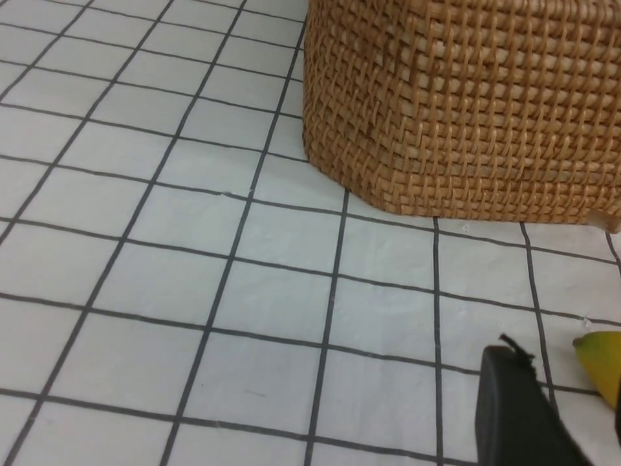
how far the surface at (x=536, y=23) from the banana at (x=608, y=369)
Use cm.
Straight line: 13.7 cm.
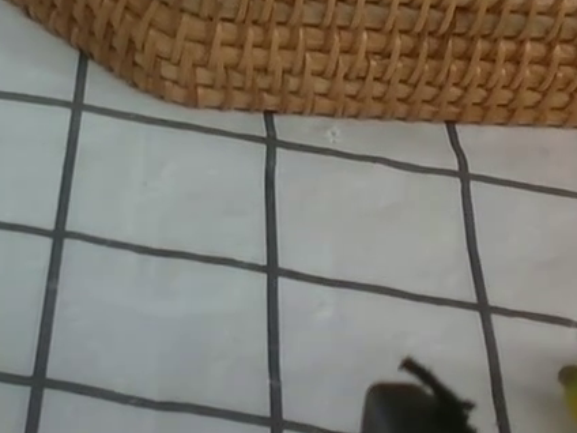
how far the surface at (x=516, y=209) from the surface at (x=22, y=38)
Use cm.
Straight line: 12.5 cm.
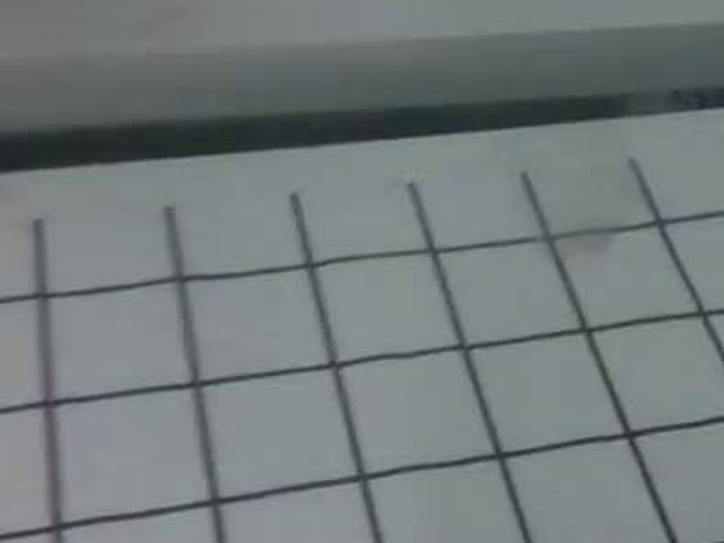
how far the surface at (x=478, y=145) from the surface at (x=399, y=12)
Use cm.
Straight line: 5.3 cm.
